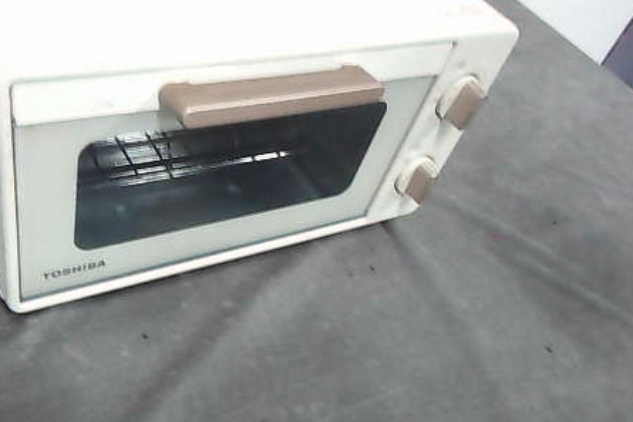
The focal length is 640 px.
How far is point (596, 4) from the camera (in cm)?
142.2
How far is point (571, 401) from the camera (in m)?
0.52
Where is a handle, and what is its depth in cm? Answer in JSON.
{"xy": [208, 104], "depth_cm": 33.2}
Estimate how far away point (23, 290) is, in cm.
40.4
